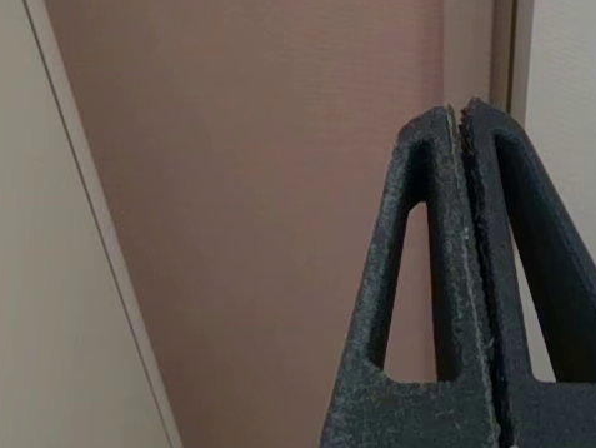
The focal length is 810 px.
Q1. In this image, which is closer: the point at (256,187) or the point at (88,399)?
[A] the point at (256,187)
[B] the point at (88,399)
A1. B

Q2. Next, the distance between the point at (88,399) and the point at (140,60).
[A] 112 mm
[B] 241 mm
[C] 165 mm
[D] 354 mm
A2. B

Q3. Estimate the distance from the camera to the point at (140,60).
[A] 605 mm
[B] 319 mm
A3. A

Q4. Work out how far the point at (256,187) is from the point at (95,302).
[A] 169 mm
[B] 97 mm
A4. A

